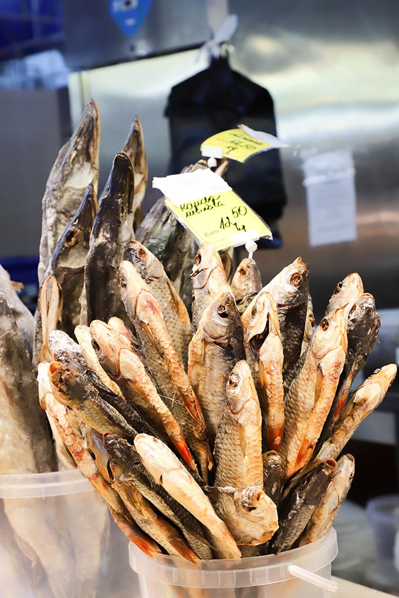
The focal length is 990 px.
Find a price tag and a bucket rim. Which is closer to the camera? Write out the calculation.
Price tag: at (211, 209), depth ≈ 101.7 cm
Bucket rim: at (234, 567), depth ≈ 84.8 cm
Depths: 84.8 < 101.7
Closer to the camera: bucket rim
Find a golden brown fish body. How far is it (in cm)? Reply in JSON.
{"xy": [164, 361], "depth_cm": 87.9}
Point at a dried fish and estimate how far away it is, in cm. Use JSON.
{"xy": [215, 357], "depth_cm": 86.1}
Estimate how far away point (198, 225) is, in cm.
99.8
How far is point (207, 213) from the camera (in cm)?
101.4
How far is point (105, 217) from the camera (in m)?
0.993
